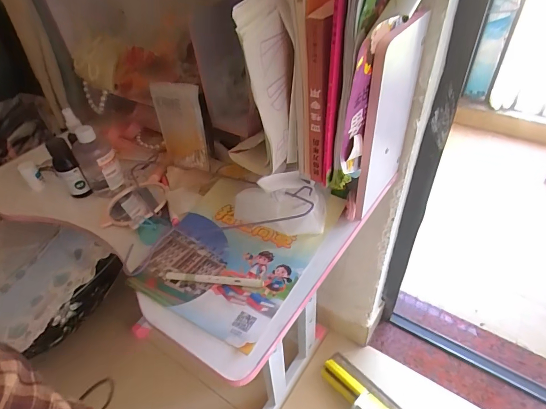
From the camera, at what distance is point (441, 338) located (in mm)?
1132

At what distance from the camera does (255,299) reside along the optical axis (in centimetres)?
47.4

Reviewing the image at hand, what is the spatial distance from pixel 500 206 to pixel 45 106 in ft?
6.38

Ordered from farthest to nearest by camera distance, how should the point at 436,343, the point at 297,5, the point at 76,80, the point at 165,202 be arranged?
1. the point at 436,343
2. the point at 76,80
3. the point at 165,202
4. the point at 297,5

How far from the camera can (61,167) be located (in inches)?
24.73

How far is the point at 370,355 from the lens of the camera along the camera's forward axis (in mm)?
1069

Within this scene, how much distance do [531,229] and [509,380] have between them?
95.5 cm

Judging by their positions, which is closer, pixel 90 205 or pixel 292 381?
pixel 90 205

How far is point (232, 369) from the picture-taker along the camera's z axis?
40.7 cm

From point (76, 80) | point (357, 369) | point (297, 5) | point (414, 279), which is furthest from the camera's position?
point (414, 279)

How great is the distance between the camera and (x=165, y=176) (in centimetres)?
67.3

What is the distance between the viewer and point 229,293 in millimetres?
483

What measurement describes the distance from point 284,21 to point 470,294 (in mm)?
1210

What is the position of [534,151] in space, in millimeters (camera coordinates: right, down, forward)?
(1452, -294, 2005)

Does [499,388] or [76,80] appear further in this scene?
[499,388]

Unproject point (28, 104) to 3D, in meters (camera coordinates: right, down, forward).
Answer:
(-0.764, -0.313, 1.132)

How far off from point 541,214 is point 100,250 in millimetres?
1960

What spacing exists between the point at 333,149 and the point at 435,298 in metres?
1.02

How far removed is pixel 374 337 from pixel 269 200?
0.81 meters

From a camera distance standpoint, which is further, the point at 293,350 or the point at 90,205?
the point at 293,350

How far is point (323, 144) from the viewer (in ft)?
1.49

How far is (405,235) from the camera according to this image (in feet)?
3.00

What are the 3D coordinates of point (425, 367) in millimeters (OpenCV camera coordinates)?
(441, 472, 1048)
